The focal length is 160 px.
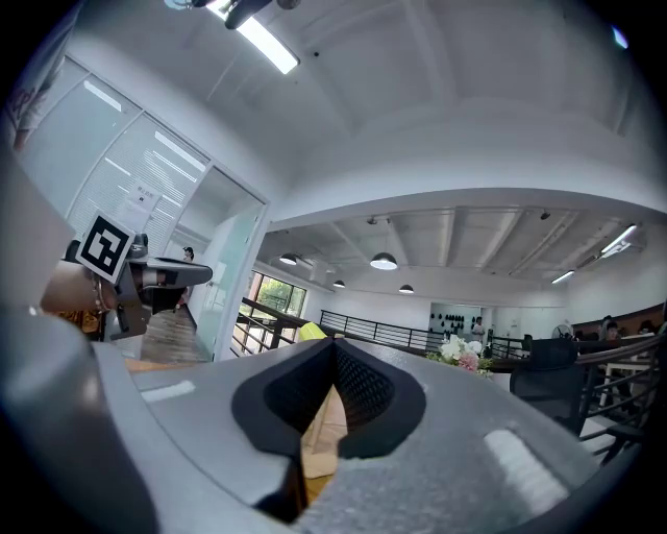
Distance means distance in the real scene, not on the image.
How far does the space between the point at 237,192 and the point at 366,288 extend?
20.412 feet

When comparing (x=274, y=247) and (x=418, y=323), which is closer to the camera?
(x=274, y=247)

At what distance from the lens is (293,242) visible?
5426 mm

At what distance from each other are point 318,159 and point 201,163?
164.3 centimetres

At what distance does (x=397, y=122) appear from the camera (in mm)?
1560

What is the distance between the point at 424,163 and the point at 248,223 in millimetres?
2256

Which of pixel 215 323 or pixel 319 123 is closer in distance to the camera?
pixel 215 323

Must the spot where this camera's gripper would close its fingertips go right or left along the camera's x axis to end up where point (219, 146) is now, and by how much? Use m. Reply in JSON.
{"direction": "left", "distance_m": 1.395}

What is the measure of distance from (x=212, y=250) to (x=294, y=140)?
2.181 m

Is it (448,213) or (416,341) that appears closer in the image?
(448,213)

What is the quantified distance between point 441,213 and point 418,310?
13.714 feet

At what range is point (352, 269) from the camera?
7.392 metres

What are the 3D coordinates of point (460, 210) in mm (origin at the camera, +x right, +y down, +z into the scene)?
(2816, -1131, 2884)

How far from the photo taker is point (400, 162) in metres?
1.350

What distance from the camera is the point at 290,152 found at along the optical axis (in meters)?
2.282

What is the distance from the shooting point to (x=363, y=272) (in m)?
7.147

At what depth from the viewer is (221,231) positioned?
179.8cm

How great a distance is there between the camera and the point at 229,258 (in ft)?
6.447

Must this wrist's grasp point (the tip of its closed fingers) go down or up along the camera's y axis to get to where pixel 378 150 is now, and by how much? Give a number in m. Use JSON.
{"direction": "up", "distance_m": 1.336}

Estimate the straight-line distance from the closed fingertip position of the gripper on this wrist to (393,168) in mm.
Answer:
1696

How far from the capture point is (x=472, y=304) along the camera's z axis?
4661mm

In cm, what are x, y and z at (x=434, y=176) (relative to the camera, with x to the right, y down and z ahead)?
(83.6, -70.7, 110.1)

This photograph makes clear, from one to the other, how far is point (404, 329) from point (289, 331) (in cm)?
502.3

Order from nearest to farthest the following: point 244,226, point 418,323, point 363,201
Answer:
point 363,201
point 244,226
point 418,323

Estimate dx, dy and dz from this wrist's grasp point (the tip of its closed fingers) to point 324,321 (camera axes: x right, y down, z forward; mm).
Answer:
(-523, 3043, 7446)

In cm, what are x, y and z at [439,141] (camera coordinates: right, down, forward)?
(104.7, -119.8, 117.0)

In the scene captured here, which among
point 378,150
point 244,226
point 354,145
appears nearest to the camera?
point 378,150
